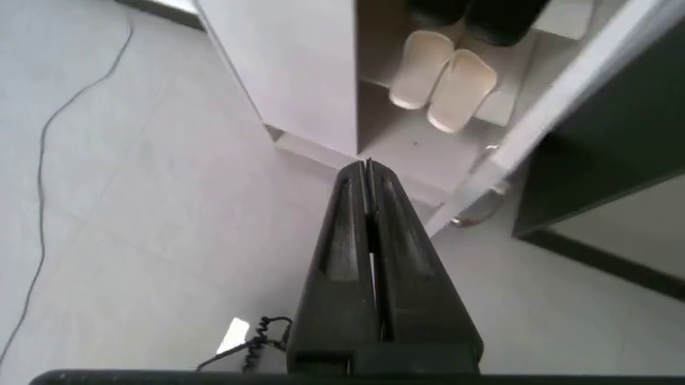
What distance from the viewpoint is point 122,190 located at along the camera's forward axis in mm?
1075

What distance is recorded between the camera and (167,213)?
1.05 metres

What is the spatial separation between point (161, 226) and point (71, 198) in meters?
0.32

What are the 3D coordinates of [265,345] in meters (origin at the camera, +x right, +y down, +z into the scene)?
(-0.198, 0.412, 0.924)

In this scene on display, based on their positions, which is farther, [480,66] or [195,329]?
[195,329]

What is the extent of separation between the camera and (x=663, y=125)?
50.8 centimetres

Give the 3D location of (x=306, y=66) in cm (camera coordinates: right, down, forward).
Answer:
(-5.8, -20.8, 59.1)

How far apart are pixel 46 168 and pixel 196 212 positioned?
0.53 metres

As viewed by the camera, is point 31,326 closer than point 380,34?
No

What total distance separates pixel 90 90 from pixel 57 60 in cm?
19.7

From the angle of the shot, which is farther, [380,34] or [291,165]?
[291,165]

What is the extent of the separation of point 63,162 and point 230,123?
1.811 feet

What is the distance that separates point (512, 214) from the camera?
959 millimetres

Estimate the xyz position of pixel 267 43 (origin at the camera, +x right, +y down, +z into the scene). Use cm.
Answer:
(-12.0, -23.9, 57.2)

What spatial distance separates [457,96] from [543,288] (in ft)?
1.98

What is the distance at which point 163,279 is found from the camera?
99.7cm

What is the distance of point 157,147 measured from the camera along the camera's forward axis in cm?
110.5

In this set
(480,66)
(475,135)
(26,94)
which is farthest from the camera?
(26,94)

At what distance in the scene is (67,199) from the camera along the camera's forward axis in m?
1.08

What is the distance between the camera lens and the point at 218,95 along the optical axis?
1140mm

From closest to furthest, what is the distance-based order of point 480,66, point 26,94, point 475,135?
point 480,66
point 475,135
point 26,94

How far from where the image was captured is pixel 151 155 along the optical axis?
3.605ft

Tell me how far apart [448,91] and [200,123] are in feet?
2.63
